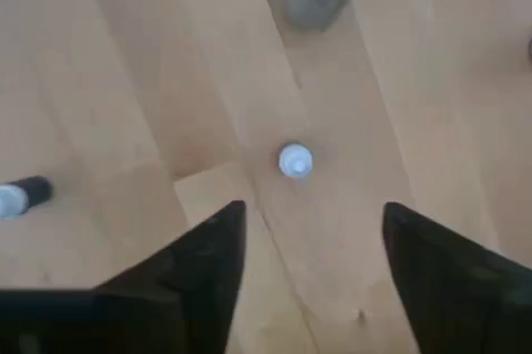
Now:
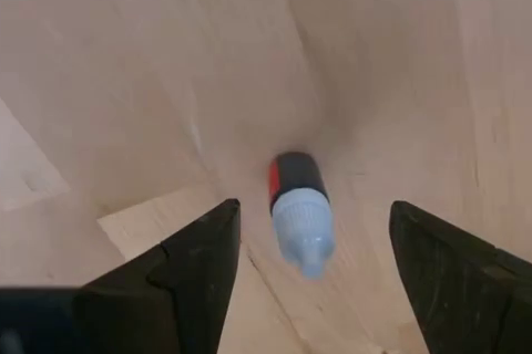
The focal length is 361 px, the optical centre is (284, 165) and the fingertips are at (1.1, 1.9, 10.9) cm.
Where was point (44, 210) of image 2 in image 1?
[143, 173]
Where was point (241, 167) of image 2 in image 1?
[259, 146]
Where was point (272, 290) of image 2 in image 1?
[277, 248]
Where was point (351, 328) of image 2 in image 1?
[336, 288]
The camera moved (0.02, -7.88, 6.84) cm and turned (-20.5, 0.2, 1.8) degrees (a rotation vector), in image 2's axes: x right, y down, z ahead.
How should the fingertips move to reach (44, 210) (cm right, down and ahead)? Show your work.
Same point in image 1: (143, 173)
Lens distortion: small
With the camera's turn undone = (143, 173) rotated by (20.5, -0.2, -1.8) degrees = (132, 44)
Shift in y = 44 − 210 = -166 px
Pixels from centre = 44 − 165 = -121 px
Depth = (focal length × move down − pixels from centre × move ahead) ÷ shift = (361 × (-7.88) − (-121) × 6.84) ÷ (-166) = (-2844.68 − (-827.64)) ÷ (-166) = -2017.04 ÷ (-166) = 12.2 cm
Right of the camera = (x − centre x) × depth ÷ focal length = (44 − 284) × 12.2 ÷ 361 = -8.1 cm
Down from the camera = (y − centre y) × depth ÷ focal length = (210 − 165) × 12.2 ÷ 361 = 1.5 cm
From the fingertips = (right, down, depth) − fingertips = (-8.1, 1.5, 12.2) − (1.1, 1.9, 10.9) = (-9.2, -0.4, 1.3) cm
Between the fingers? no
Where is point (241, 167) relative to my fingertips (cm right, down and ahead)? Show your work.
Same point in image 1: (259, 146)
Lens distortion: small
With the camera's turn undone = (259, 146) rotated by (20.5, -0.2, -1.8) degrees = (253, 9)
Shift in y = 9 − 167 = -158 px
Pixels from centre = 9 − 165 = -156 px
Depth = (focal length × move down − pixels from centre × move ahead) ÷ shift = (361 × (-7.88) − (-156) × 6.84) ÷ (-158) = (-2844.68 − (-1067.04)) ÷ (-158) = -1777.64 ÷ (-158) = 11.3 cm
Right of the camera = (x − centre x) × depth ÷ focal length = (241 − 284) × 11.3 ÷ 361 = -1.3 cm
Down from the camera = (y − centre y) × depth ÷ focal length = (167 − 165) × 11.3 ÷ 361 = 0.1 cm
From the fingertips = (right, down, depth) − fingertips = (-1.3, 0.1, 11.3) − (1.1, 1.9, 10.9) = (-2.4, -1.8, 0.4) cm
Between the fingers? maybe
